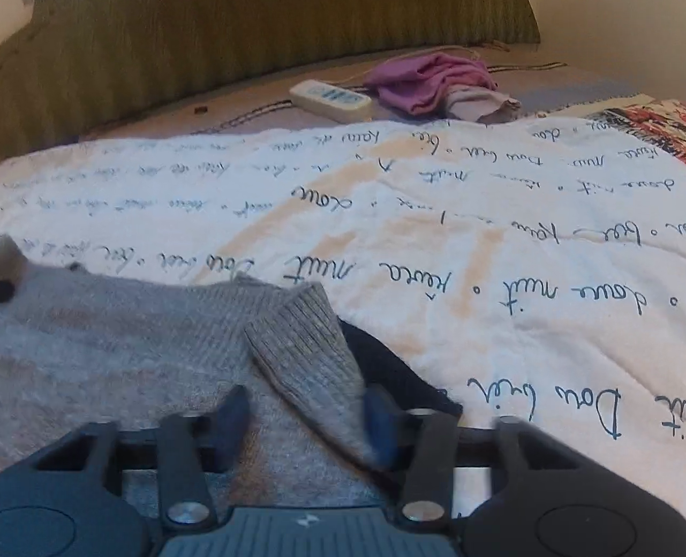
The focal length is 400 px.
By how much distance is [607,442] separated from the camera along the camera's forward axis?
5.30 inches

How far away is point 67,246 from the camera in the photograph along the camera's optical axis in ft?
0.980

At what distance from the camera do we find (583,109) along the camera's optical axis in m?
0.663

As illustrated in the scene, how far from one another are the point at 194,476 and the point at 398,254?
0.630 feet

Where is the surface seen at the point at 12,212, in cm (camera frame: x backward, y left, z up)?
(-37.8, 41.8, 9.4)

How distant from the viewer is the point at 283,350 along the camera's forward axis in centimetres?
15.8

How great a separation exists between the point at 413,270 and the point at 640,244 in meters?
0.157

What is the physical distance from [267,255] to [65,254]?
19.7 cm

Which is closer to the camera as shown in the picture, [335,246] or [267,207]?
[335,246]

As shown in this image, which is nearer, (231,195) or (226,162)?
(231,195)

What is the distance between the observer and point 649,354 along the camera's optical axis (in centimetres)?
15.6

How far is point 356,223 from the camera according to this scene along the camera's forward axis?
264mm

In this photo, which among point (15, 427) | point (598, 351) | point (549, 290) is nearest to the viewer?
point (15, 427)

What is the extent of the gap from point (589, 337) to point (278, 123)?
0.563 meters

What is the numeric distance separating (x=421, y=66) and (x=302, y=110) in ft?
0.713

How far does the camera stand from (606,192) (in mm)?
262

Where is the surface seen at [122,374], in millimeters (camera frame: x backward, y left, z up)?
(-169, 106, -46)

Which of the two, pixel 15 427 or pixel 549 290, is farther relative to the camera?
pixel 549 290

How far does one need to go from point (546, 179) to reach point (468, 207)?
0.303 feet

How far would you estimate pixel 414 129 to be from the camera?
1.231 ft

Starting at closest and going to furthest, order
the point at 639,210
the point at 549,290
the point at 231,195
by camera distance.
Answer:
the point at 549,290 < the point at 639,210 < the point at 231,195

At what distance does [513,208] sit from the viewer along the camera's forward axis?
269 mm

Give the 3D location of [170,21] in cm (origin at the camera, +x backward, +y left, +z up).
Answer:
(-73.1, 38.3, 61.1)
